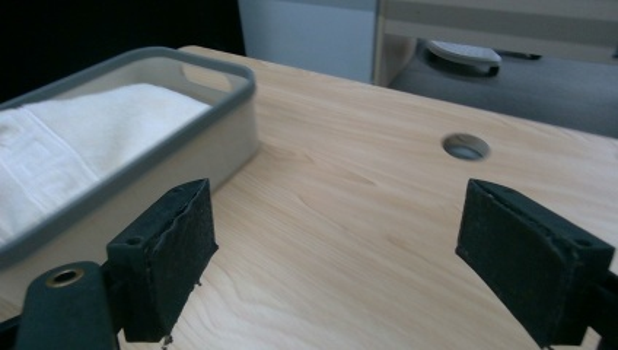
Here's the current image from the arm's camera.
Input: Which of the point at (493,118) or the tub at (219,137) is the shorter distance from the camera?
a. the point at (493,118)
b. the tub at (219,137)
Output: b.
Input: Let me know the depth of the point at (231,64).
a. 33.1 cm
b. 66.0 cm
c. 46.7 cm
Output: a.
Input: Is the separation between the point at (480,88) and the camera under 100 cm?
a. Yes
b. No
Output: b.
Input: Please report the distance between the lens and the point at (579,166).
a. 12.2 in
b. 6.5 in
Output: a.
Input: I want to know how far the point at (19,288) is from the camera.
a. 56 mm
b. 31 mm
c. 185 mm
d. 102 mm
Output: c.
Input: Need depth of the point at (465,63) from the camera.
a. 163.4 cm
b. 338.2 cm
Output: a.
